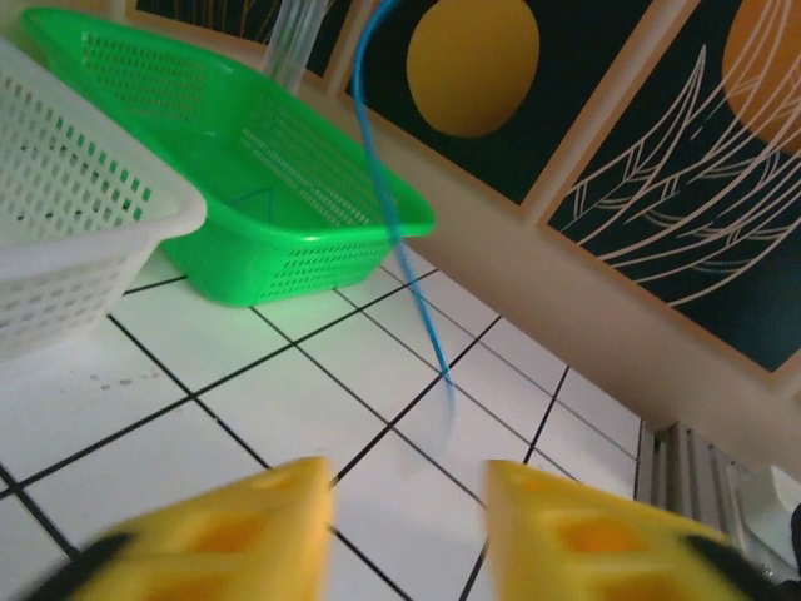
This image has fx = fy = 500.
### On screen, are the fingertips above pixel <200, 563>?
Yes

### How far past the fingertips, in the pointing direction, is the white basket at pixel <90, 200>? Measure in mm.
237 mm

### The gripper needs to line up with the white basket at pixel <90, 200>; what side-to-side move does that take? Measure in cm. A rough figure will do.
Left: 20 cm

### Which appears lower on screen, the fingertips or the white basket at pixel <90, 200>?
The fingertips

